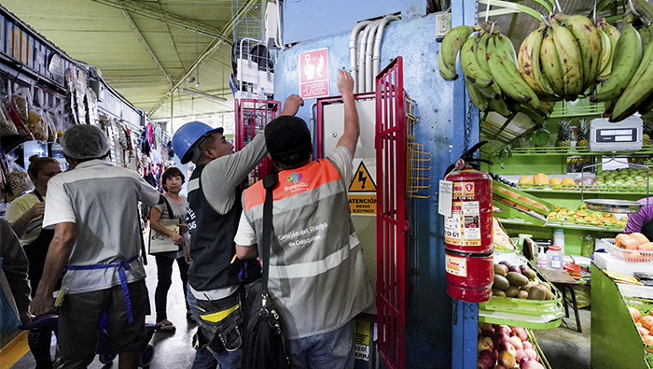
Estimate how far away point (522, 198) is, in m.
1.569
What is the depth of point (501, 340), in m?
2.106
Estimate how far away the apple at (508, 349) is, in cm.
199.0
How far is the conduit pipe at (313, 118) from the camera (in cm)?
217.8
